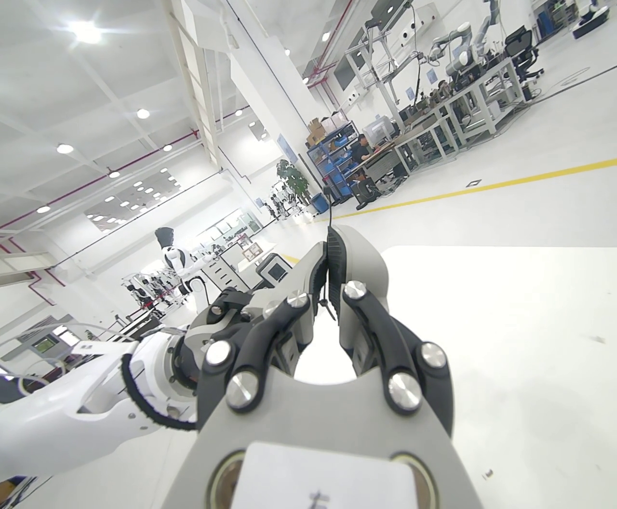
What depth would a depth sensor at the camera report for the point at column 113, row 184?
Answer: About 5.88 m.
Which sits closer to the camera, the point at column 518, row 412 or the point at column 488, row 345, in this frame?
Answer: The point at column 518, row 412.
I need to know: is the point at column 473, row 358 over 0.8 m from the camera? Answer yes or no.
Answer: No.
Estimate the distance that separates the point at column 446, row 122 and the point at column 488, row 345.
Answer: About 4.02 m.
